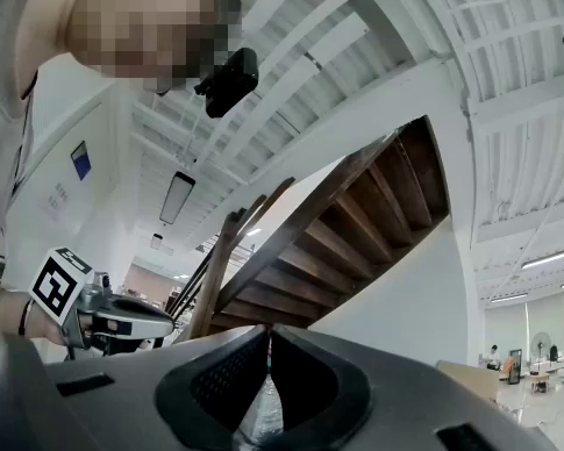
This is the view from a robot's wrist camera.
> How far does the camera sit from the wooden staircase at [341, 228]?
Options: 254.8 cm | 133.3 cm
133.3 cm
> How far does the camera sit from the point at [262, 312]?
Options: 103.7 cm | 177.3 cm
177.3 cm
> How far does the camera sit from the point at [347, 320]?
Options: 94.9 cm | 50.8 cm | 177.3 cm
177.3 cm
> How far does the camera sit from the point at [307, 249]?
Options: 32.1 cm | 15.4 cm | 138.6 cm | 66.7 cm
138.6 cm
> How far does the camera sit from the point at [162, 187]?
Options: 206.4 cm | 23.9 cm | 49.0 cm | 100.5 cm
206.4 cm
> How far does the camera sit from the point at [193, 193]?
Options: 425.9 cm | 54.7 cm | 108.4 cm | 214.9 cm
214.9 cm
